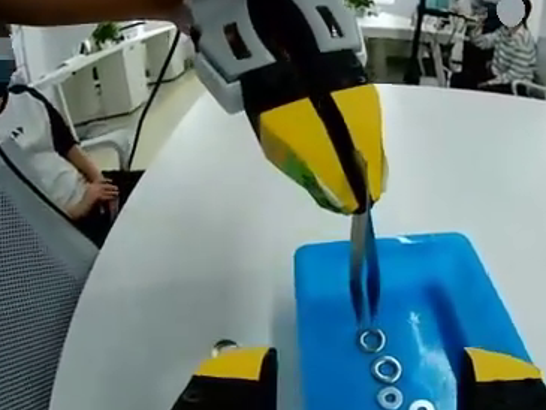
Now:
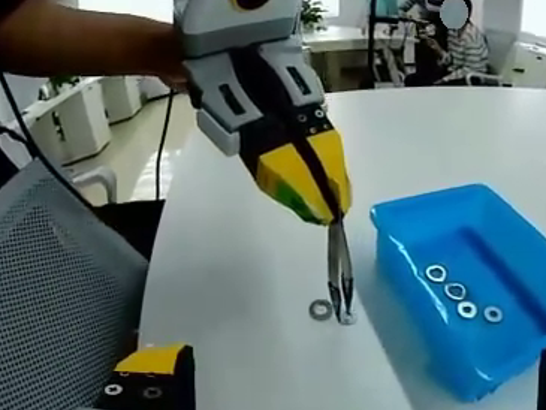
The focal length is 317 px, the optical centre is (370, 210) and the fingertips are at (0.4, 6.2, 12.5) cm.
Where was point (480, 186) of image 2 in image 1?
[460, 236]
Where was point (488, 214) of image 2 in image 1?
[459, 273]
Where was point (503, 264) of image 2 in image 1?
[462, 341]
